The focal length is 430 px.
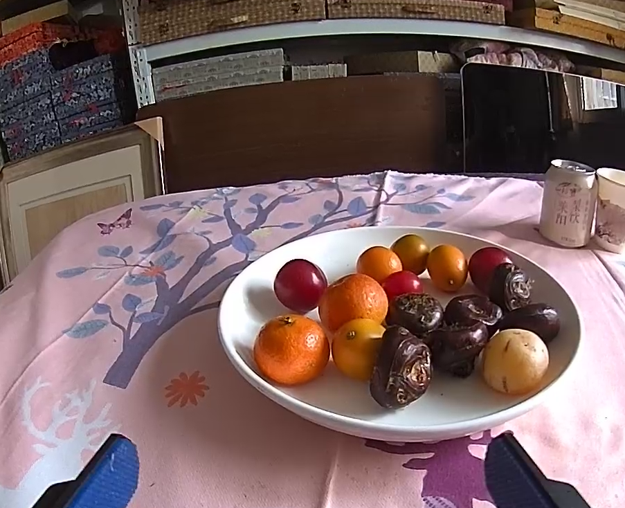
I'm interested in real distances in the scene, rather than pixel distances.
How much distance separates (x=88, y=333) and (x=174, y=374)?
4.44 inches

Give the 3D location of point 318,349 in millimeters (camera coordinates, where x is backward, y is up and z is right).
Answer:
(-243, -55, 4)

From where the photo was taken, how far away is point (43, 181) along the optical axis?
3.772 feet

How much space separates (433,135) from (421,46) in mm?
339

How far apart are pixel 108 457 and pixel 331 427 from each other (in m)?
0.124

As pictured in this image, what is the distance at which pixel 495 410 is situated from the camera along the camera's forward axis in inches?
8.32

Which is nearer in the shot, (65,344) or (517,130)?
(65,344)

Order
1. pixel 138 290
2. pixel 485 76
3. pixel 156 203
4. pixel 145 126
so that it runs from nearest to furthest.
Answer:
pixel 138 290
pixel 156 203
pixel 485 76
pixel 145 126

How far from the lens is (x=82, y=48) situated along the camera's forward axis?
4.080ft

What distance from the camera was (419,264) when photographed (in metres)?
0.352

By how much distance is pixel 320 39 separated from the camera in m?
1.240

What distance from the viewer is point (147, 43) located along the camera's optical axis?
1077 millimetres

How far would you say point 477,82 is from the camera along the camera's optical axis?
104.1cm

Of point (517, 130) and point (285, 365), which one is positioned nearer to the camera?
point (285, 365)

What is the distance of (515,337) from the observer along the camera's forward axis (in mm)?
225

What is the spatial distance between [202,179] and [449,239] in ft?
3.167

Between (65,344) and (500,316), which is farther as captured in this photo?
(65,344)

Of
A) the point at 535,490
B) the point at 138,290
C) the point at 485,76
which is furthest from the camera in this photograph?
the point at 485,76

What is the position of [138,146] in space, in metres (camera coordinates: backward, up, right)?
(-1.138, 0.325, -0.496)

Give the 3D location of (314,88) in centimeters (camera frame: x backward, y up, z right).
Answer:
(-114.3, 46.9, 0.6)

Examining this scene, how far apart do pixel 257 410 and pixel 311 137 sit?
3.380ft

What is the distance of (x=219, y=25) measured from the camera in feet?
3.494

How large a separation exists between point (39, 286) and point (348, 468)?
39.6 centimetres
